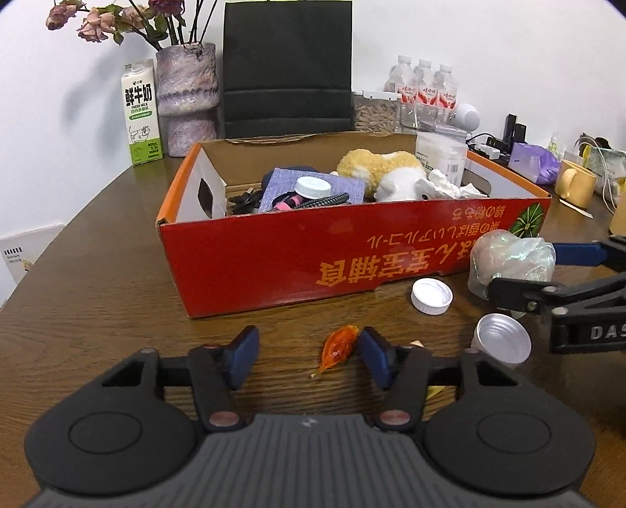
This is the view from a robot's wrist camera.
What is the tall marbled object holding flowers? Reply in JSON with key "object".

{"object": "vase"}

Figure out whether the surface at (373, 183) or the red cardboard box located at (273, 254) is nearer the camera.

the red cardboard box located at (273, 254)

Determine the distance from the white cap located at (431, 295) to the silver cup-shaped cap located at (504, 338).

2.4 inches

Depth of the brown wooden table located at (98, 296) from the viewer?

7.9 inches

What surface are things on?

A brown wooden table

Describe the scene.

A black robot gripper reaches over a table toward a small, shiny orange item. Behind it is an open red cardboard box filled with assorted items, with a second gripper arm at the right. A vase of flowers, a carton, a large black bag and some bottles stand at the back against a white wall.

